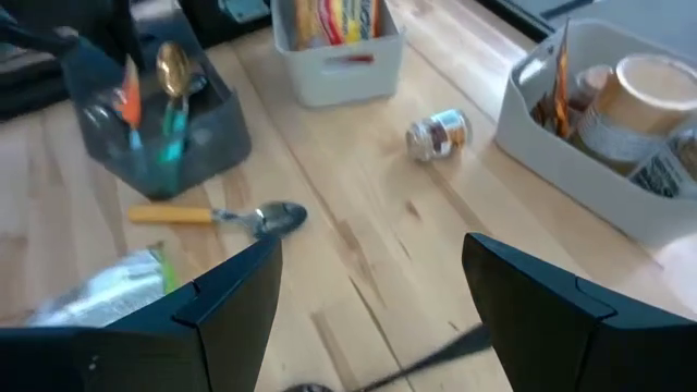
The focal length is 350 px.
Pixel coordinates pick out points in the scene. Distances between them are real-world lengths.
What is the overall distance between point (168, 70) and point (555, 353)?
18.05 inches

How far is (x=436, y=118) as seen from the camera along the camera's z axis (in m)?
0.349

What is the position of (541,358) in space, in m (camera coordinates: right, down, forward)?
(0.043, 0.036, 0.077)

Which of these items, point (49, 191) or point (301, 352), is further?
point (49, 191)

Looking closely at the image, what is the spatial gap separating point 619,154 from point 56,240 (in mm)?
516

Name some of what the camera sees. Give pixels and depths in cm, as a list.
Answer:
- small jar [438,133]: 34.1 cm

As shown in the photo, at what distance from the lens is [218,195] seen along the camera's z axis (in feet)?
1.195

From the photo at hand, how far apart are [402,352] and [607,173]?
216 mm

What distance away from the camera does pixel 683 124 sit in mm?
248

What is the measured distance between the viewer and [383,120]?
0.405 metres

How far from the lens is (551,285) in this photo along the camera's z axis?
0.075 meters

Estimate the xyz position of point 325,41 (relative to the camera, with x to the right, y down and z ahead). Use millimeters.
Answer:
(-27, -190, 442)

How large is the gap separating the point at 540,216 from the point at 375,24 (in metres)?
0.288

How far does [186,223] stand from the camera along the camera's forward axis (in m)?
0.348

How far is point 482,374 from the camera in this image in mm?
259

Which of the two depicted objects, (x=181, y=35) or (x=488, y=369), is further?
(x=181, y=35)

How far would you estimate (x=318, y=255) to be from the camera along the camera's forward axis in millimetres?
321

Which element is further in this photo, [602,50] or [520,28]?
[520,28]
